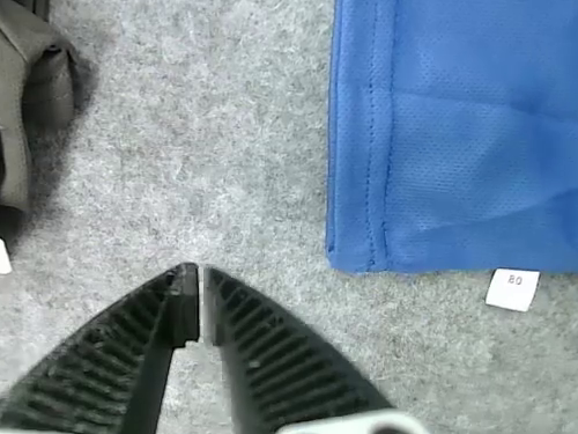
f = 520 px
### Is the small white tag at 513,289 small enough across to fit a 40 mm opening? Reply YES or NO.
YES

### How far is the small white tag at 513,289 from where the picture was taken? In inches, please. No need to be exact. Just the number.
7

